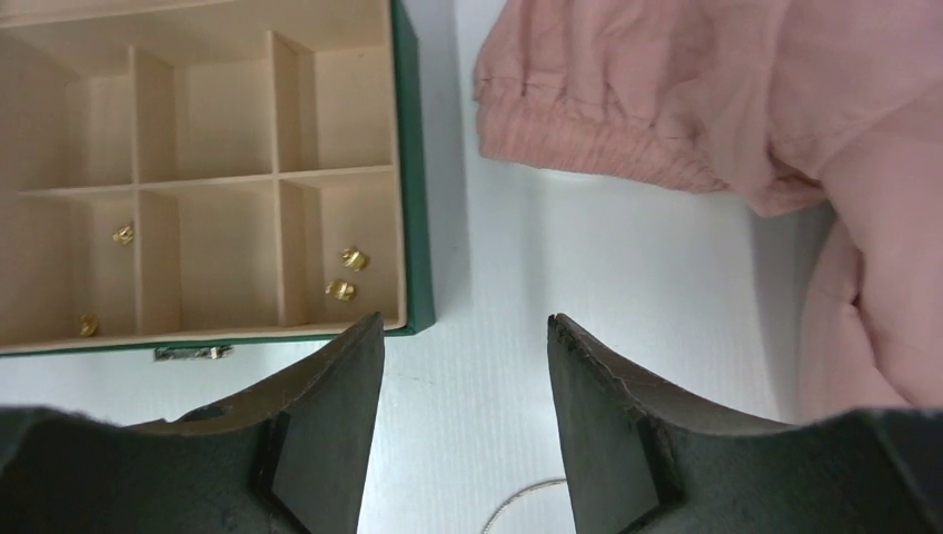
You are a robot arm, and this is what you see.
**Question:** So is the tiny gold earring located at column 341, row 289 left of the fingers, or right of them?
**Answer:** left

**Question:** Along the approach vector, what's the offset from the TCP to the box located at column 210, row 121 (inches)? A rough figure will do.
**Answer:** approx. 7 inches

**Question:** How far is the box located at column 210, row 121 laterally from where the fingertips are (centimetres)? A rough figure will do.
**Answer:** 16 centimetres to the left

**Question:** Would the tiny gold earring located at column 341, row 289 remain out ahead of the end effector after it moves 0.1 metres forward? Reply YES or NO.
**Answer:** NO

